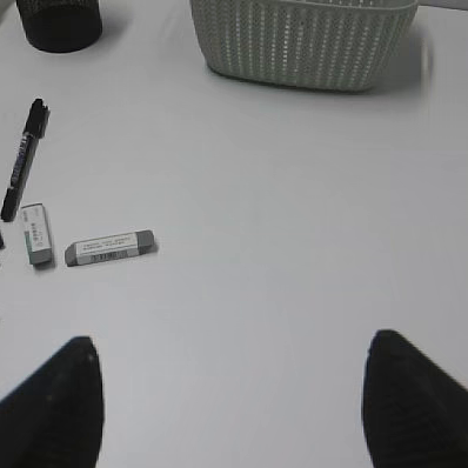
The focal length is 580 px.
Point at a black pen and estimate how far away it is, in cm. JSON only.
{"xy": [37, 117], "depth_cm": 49.2}
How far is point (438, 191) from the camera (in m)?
0.463
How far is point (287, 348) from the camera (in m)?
0.373
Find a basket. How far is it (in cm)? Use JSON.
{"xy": [306, 44], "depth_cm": 49.6}
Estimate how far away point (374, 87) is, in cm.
54.3
